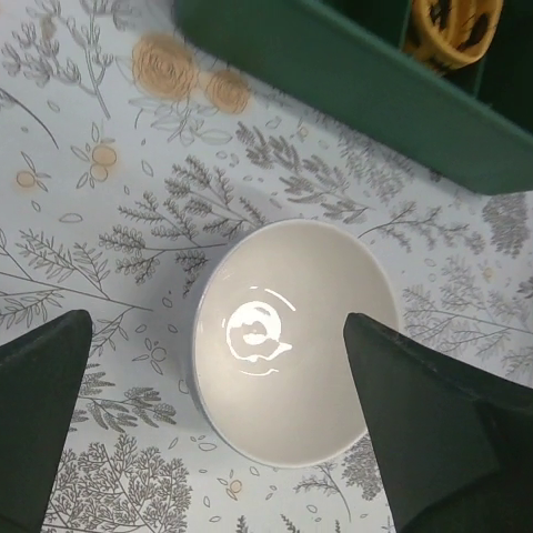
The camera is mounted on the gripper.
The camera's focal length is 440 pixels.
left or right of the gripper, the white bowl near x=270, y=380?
Right.

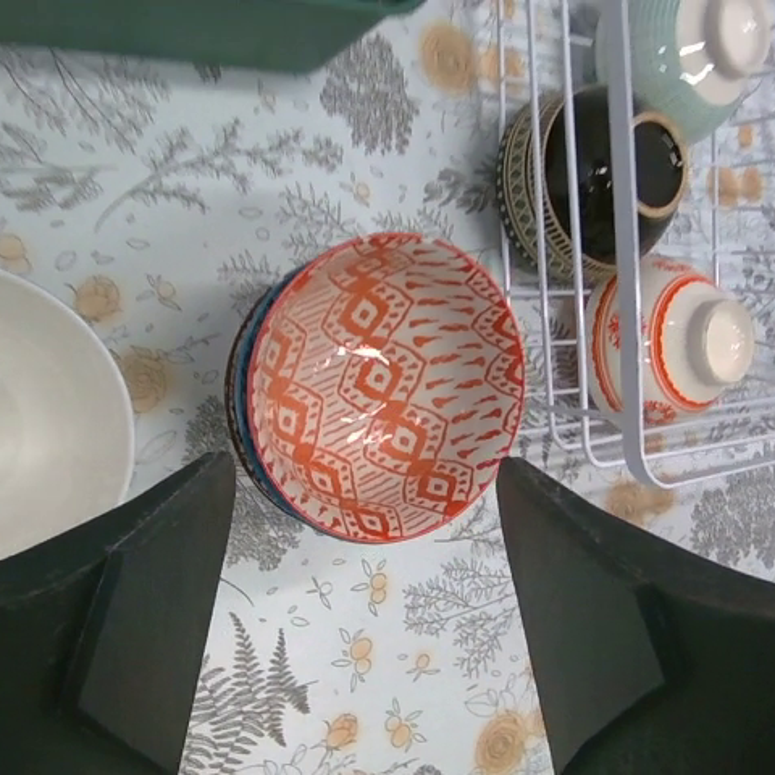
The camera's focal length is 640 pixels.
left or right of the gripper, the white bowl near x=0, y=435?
Left.

